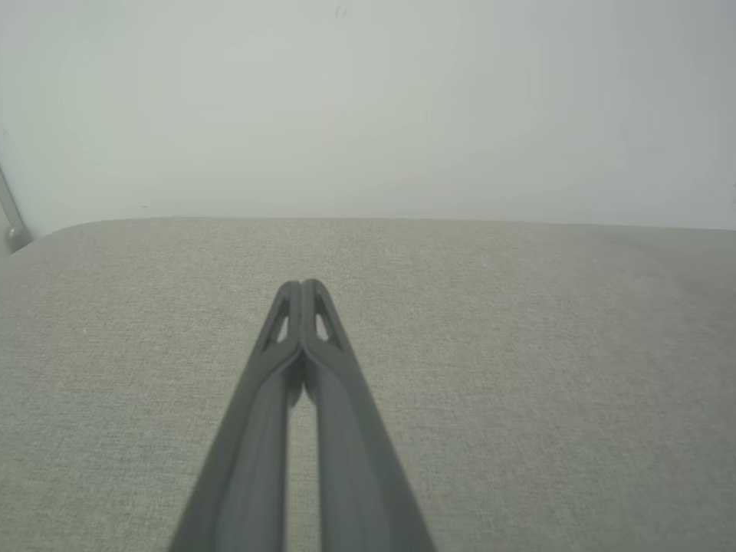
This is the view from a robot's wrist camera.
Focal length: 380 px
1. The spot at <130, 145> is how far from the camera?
About 24.8 inches.
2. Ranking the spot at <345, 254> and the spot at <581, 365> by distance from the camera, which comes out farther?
The spot at <345, 254>.
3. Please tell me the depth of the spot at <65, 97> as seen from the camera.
About 22.7 inches.
